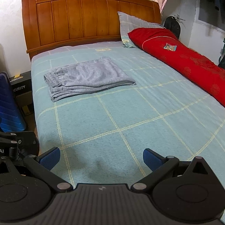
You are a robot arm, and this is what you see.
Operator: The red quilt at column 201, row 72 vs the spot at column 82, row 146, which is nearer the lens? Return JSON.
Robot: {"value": "spot at column 82, row 146"}
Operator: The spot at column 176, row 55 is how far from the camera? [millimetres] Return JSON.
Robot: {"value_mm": 682}
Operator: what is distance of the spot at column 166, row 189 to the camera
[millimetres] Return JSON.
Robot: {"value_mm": 52}
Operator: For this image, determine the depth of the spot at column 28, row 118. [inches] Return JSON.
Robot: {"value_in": 38.7}
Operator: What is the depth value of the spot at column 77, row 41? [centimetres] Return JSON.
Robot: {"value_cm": 96.7}
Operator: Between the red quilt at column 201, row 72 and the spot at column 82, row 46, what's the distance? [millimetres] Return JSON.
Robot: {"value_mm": 840}
